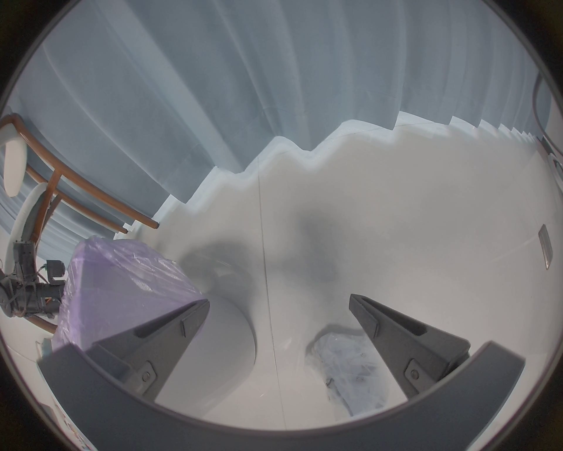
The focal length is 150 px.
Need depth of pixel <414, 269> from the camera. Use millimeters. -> approx. 171mm
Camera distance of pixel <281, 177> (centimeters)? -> approx. 33.5cm
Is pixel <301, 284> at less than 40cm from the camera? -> yes
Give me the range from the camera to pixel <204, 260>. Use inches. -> approx. 12.3in
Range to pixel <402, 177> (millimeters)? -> approx. 230mm
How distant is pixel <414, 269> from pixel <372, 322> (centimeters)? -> approx. 18.0cm
